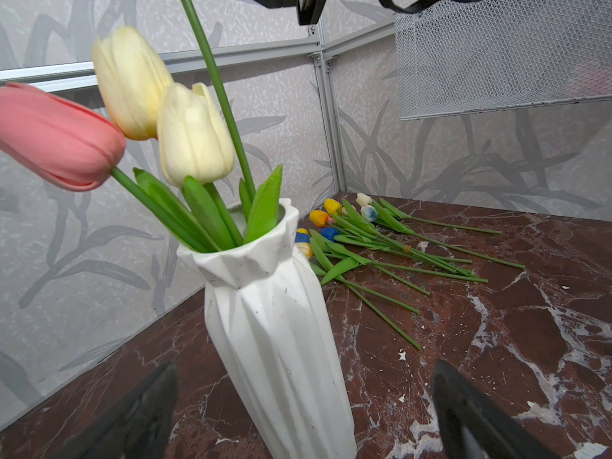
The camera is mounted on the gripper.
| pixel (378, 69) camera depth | 64.5 cm. |
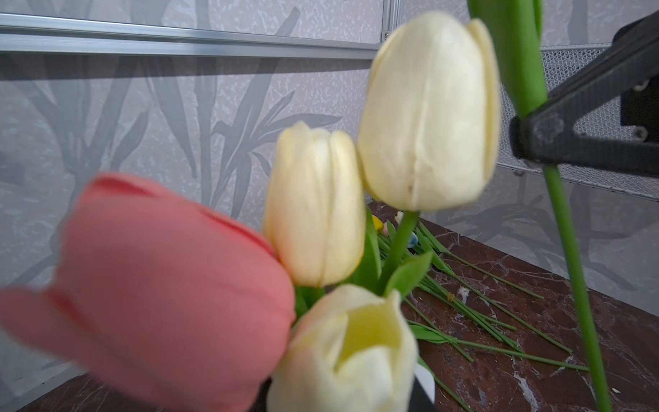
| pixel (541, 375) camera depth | 32.9 cm. |
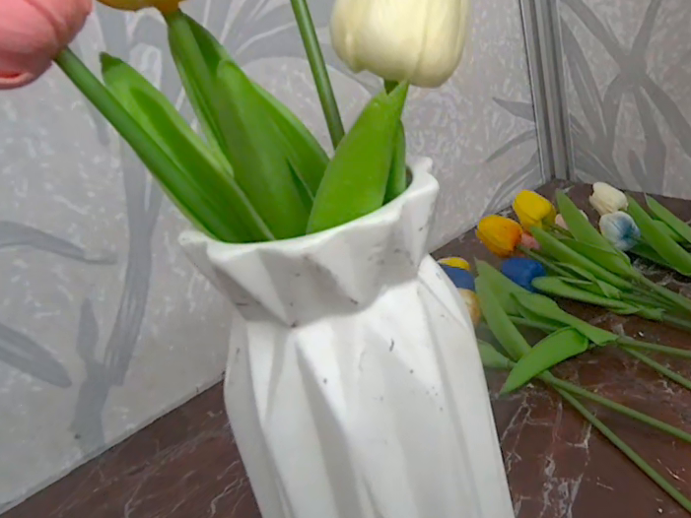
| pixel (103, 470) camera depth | 55.0 cm. |
